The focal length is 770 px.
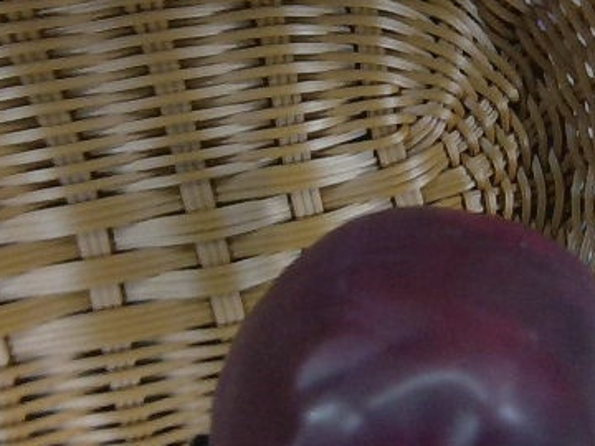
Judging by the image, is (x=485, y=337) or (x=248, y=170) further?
(x=248, y=170)

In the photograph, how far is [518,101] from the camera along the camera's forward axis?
0.795ft

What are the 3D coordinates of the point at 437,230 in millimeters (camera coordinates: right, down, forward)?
(26, 1, 142)

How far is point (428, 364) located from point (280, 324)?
0.087 ft

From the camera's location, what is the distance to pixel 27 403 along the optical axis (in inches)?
9.25

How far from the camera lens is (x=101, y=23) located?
216mm

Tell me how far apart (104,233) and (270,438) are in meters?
0.119

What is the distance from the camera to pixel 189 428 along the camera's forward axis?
0.806 ft

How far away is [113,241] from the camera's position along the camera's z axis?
0.230 m

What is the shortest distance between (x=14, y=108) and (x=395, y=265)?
0.131 m

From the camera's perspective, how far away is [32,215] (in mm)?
224

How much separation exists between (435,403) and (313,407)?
0.020m

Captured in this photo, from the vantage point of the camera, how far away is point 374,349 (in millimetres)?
125

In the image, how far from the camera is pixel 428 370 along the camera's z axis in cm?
12.4

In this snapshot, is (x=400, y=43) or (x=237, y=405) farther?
(x=400, y=43)

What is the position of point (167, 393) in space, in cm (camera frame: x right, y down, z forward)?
(-3.9, 5.2, 24.3)

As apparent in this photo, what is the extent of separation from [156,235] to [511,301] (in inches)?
4.94

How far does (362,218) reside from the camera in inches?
6.06

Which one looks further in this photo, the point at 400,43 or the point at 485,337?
the point at 400,43

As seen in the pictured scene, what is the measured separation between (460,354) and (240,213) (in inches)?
4.65

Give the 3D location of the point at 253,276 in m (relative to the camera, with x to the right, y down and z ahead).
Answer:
(-0.013, 0.016, 0.236)
